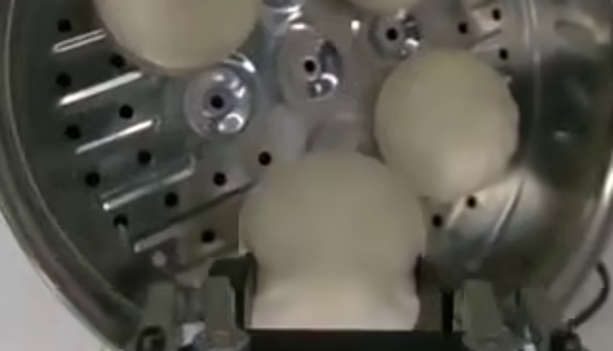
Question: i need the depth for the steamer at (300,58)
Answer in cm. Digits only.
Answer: 31.3

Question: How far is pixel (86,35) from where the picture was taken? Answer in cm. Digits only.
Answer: 27.8

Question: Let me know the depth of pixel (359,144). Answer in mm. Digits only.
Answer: 324

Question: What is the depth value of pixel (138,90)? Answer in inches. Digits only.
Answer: 11.3

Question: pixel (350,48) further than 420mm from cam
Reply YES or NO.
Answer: NO

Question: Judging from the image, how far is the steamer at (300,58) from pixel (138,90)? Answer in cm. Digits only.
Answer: 8.1

